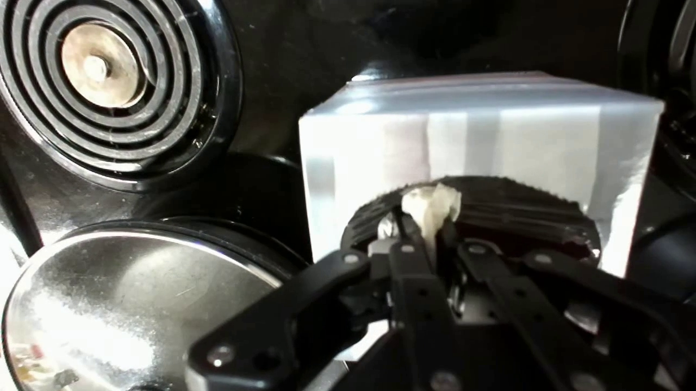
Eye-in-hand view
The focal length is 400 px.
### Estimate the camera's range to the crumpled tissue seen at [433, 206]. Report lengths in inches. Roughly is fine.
6 in

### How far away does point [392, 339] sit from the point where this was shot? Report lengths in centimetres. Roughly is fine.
9 cm

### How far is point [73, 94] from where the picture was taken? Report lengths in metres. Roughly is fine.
0.28 m

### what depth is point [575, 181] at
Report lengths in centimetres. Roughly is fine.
15 cm

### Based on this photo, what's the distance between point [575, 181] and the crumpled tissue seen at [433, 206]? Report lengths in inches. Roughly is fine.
2 in

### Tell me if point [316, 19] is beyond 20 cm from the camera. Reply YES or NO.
YES

